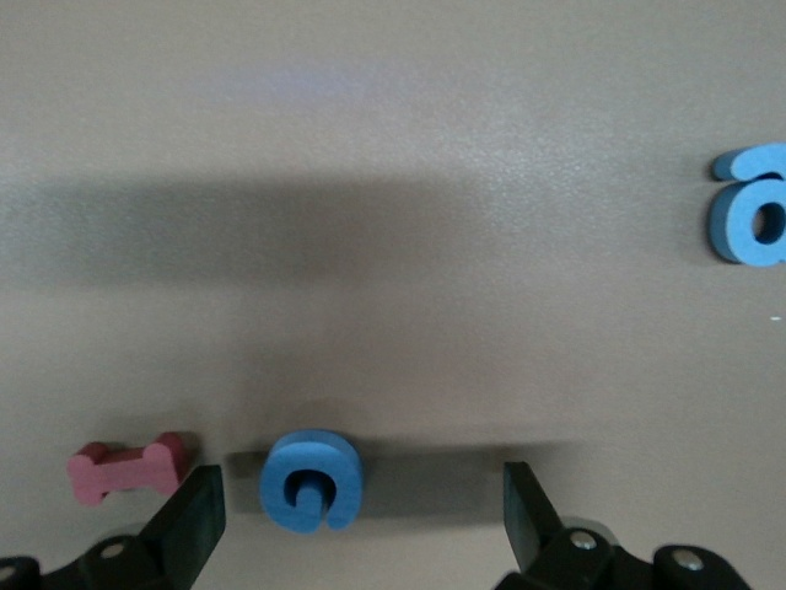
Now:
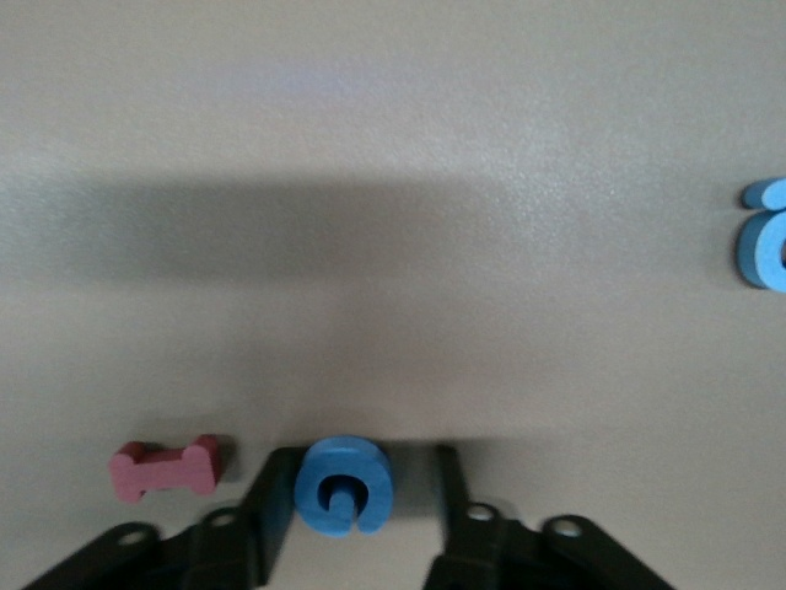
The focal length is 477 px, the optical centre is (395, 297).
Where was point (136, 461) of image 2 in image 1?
[96, 462]
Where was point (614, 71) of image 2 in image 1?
[574, 41]
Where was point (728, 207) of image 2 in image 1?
[698, 179]
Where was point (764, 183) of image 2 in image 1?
[733, 153]
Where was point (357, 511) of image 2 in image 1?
[326, 507]
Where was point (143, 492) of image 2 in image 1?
[104, 494]
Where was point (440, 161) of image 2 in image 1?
[397, 141]
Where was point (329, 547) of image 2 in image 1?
[301, 544]
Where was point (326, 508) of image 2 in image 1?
[293, 504]
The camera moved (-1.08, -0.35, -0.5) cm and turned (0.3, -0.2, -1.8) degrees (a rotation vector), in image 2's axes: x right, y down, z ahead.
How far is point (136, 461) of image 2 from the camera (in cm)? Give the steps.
In image 1: (96, 462)
Lens distortion: small
Without the rotation = (96, 462) rotated by (-0.3, 0.2, 1.8) degrees = (93, 455)
Parallax in x = 93 - 136 = -43 px
Pixels from centre = 93 - 395 = -302 px
Depth = (focal length · move right - pixels from centre · move ahead) / parallax = (477 · (-1.08) - (-302) · (-0.5)) / (-43) = (-515.16 - 151) / (-43) = -666.16 / (-43) = 15.5 cm
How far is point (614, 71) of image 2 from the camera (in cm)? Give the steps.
In image 1: (574, 41)
Lens distortion: small
Without the rotation = (574, 41) rotated by (-0.3, 0.2, 1.8) degrees = (583, 50)
Parallax in x = 583 - 614 = -31 px
Pixels from centre = 583 - 395 = 188 px
Depth = (focal length · move right - pixels from centre · move ahead) / parallax = (477 · (-1.08) - 188 · (-0.5)) / (-31) = (-515.16 - (-94)) / (-31) = -421.16 / (-31) = 13.6 cm
